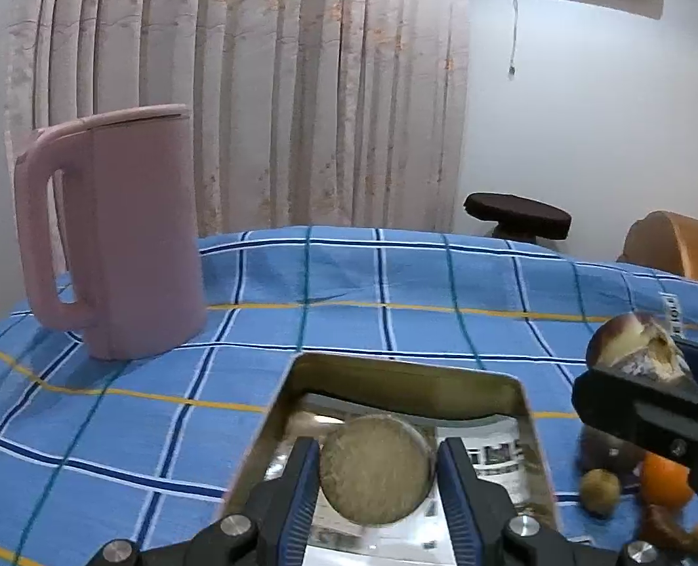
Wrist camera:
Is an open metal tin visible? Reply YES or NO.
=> YES.
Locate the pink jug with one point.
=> (123, 235)
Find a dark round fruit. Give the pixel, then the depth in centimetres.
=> (608, 451), 18.7 cm
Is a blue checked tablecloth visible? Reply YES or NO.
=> YES.
